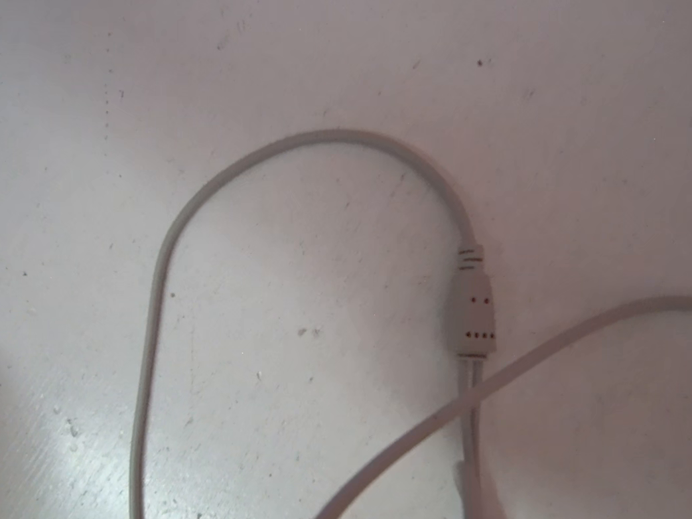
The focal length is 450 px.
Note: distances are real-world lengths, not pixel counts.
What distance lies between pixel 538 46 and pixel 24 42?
21.0cm

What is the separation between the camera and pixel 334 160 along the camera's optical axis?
0.559 ft

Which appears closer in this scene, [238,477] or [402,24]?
[238,477]

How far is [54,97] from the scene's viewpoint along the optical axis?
0.186m

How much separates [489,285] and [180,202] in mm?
118

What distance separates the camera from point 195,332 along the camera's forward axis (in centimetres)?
16.5

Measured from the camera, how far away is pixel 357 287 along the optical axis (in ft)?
0.533

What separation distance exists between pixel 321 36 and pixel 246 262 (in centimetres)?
8.5

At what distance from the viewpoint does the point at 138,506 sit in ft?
0.511

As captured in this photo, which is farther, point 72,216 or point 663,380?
point 72,216

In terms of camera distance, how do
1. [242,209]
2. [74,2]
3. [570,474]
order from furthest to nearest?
[74,2] → [242,209] → [570,474]

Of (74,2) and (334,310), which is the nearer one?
(334,310)

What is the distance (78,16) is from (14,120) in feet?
0.168

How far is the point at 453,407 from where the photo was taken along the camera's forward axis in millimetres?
153

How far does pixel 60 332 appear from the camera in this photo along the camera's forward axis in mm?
169

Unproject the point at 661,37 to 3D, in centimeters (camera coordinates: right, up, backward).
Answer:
(9.7, 6.4, -16.7)

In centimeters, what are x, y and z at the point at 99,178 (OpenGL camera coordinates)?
(-10.4, 3.2, -17.8)

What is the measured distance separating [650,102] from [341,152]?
3.86 inches

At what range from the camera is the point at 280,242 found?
0.549ft

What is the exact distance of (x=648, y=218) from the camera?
0.519 ft

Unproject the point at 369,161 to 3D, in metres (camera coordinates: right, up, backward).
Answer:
(0.007, 0.032, -0.169)

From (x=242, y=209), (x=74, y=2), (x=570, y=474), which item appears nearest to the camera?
(x=570, y=474)

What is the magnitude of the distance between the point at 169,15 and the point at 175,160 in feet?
0.189
